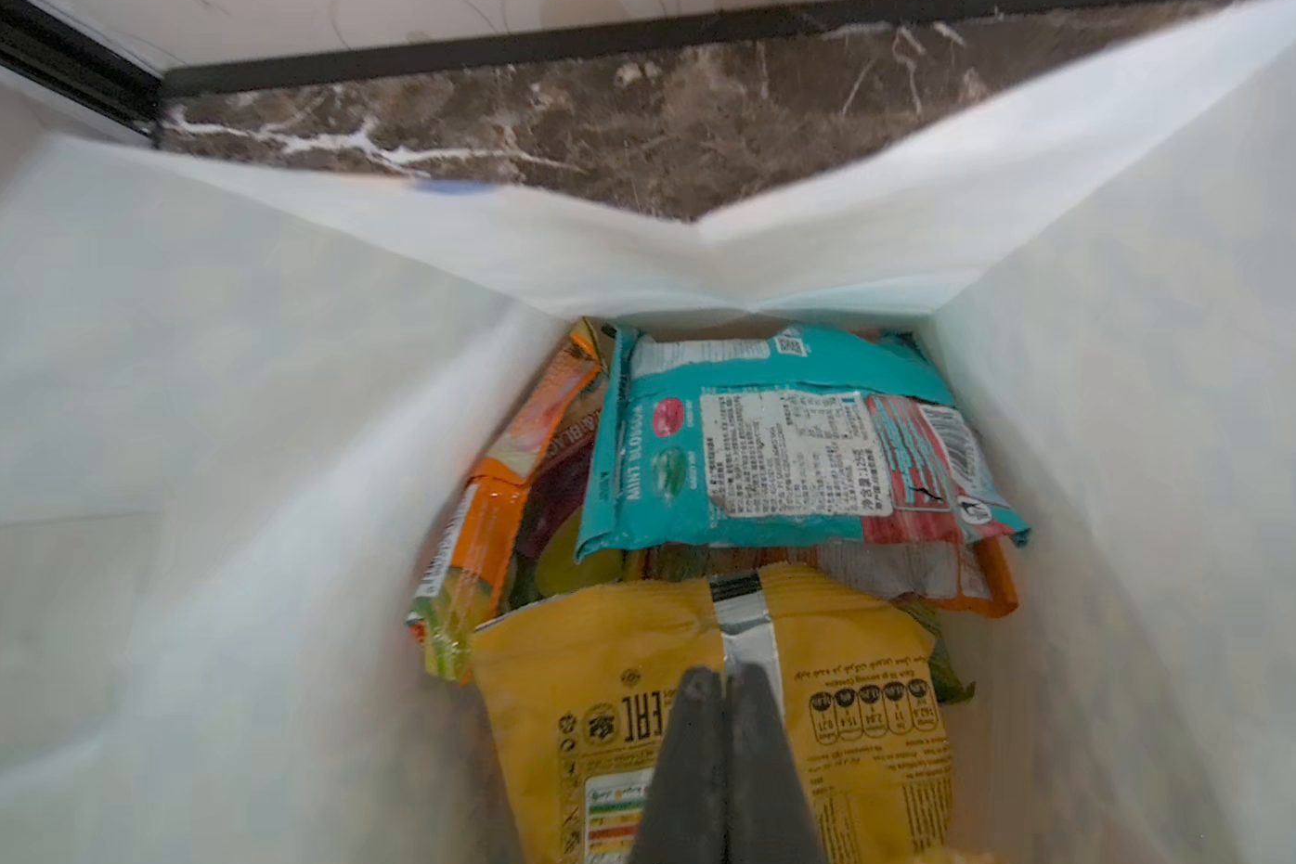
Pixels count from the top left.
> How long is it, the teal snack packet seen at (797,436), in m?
0.135 m.
